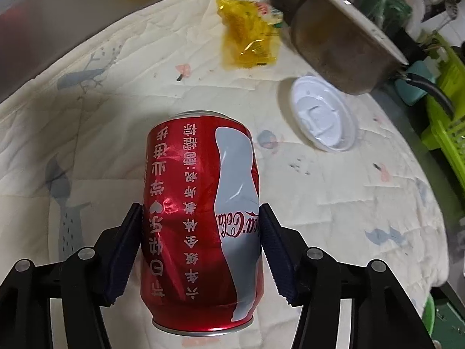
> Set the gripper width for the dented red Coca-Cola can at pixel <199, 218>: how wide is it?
53 mm
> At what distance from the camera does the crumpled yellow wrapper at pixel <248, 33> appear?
218 mm
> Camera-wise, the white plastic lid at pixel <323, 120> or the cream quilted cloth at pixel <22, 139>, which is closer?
the cream quilted cloth
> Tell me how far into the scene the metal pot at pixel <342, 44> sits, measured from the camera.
222 mm
